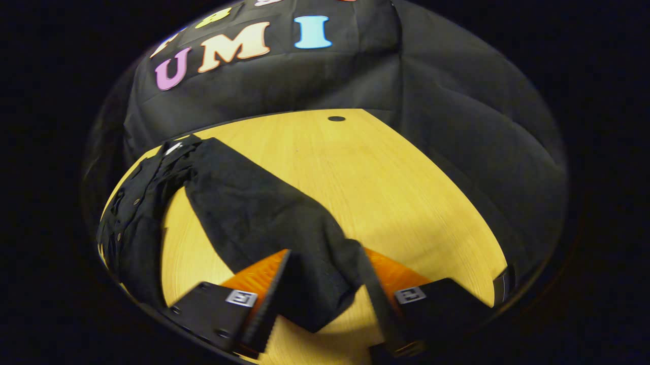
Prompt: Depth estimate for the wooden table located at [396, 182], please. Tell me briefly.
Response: Around 25.0 cm.

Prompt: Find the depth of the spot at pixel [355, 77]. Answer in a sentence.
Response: It's about 57.5 cm away.

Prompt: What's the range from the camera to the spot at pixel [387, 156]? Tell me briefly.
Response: About 31.0 cm from the camera.

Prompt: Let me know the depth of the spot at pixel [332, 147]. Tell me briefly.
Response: Around 33.8 cm.

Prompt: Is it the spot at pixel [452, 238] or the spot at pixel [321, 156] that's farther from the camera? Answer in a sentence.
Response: The spot at pixel [321, 156] sits farther back.

